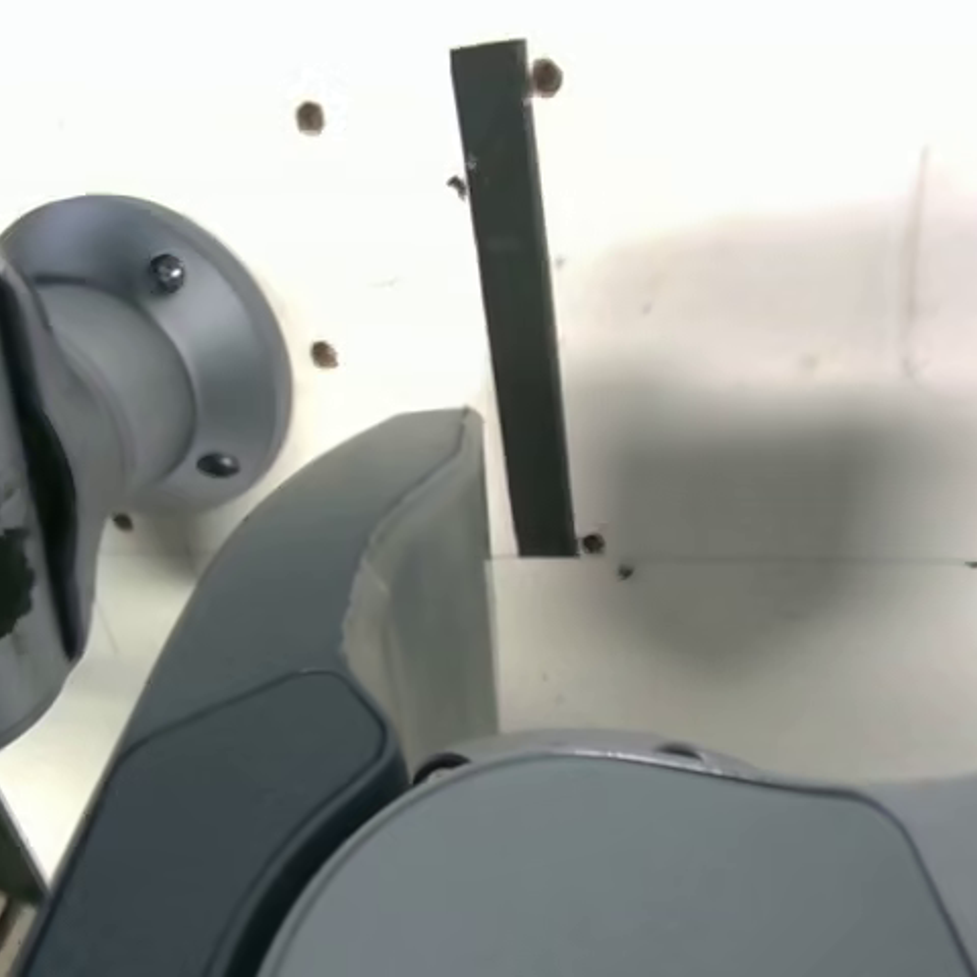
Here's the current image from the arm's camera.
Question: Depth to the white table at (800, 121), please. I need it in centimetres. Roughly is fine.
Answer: 19 centimetres.

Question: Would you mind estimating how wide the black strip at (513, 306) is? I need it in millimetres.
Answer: 19 millimetres.

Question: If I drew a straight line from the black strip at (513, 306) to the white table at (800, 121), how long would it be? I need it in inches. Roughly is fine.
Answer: 3 inches.

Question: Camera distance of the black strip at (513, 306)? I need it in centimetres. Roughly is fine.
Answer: 23 centimetres.

